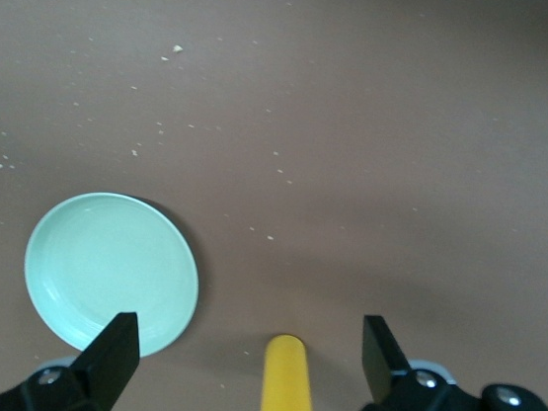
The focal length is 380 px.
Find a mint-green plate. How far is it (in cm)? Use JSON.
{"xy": [105, 256], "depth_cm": 44.4}
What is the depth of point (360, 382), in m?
0.46
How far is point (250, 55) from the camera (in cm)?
40.1
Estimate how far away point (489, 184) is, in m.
0.41
